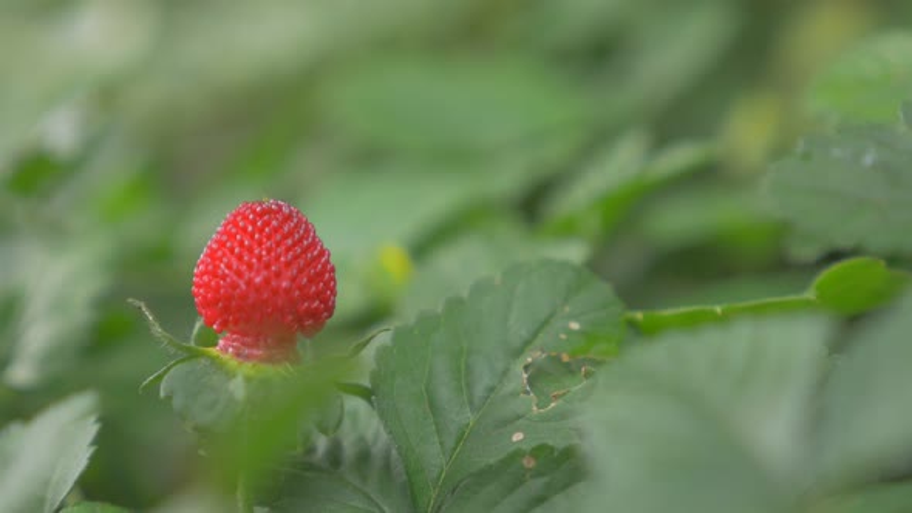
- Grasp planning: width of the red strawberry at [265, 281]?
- Around 1.2cm, I'd say.
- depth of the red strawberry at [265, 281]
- I'd say 13.7cm.
